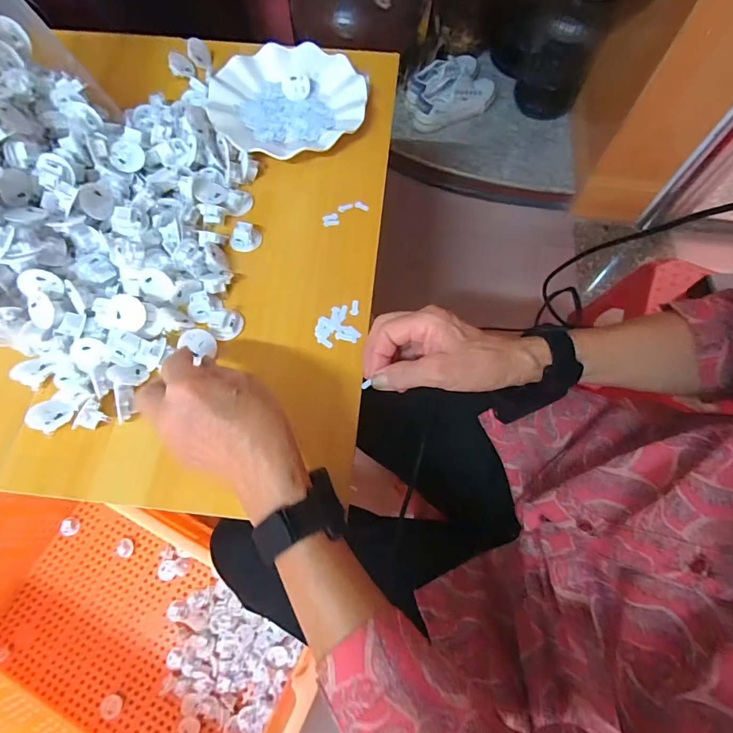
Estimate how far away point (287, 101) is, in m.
0.502
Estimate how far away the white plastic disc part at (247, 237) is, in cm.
44.7
